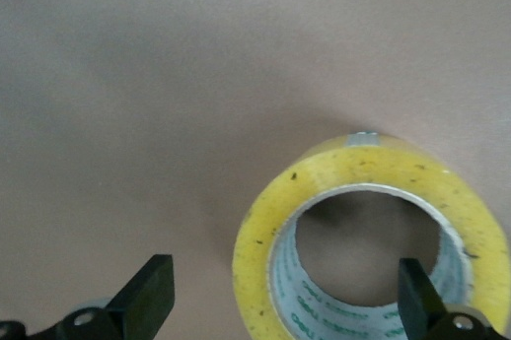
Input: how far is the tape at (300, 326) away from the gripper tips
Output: 2.0 cm, roughly.
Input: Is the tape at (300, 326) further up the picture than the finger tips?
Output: No.
